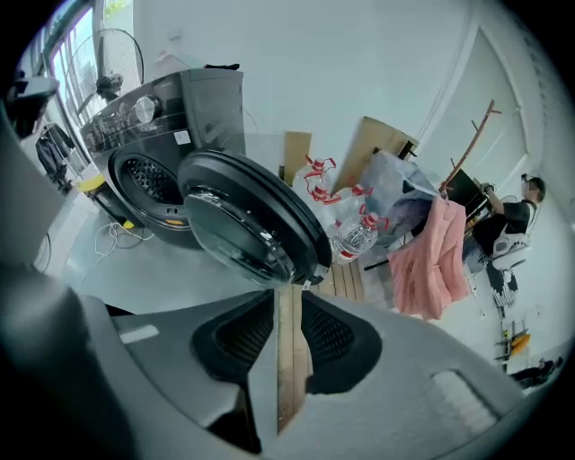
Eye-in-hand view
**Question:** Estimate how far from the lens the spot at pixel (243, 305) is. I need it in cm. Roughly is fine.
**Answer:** 8

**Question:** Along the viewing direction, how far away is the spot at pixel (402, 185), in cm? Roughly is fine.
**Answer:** 68

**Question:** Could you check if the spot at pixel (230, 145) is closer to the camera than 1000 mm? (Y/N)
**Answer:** Y.

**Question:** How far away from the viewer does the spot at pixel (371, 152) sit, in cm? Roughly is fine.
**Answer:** 95

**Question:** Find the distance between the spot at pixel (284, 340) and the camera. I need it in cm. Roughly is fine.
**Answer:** 64

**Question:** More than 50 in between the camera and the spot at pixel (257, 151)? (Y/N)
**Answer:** N.

